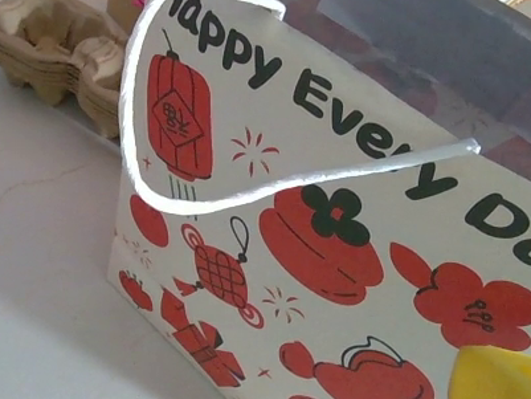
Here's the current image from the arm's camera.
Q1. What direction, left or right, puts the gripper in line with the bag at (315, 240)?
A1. right

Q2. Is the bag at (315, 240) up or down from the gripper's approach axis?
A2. down

